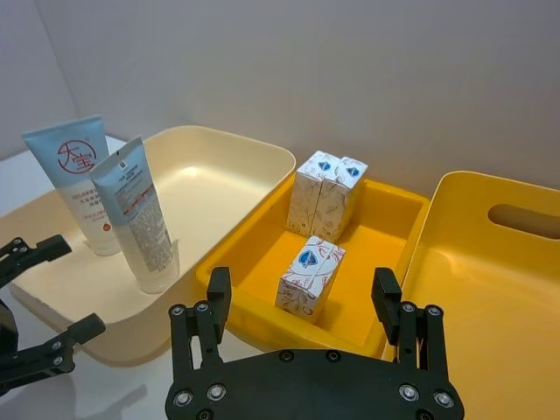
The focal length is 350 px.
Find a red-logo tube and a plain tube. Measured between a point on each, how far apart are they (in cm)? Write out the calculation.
Red-logo tube: pixel (82, 178), depth: about 38.8 cm
Plain tube: pixel (136, 214), depth: about 33.6 cm
Gap in the image plane: about 9.3 cm
Depth gap = 38.8 - 33.6 = 5.2 cm
Straight-line distance = sqrt(gap in the image plane^2 + depth gap^2) = sqrt(9.3^2 + 5.2^2) = 10.7 cm
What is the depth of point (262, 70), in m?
0.462
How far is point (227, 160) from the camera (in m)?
0.575
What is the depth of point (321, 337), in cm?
27.7
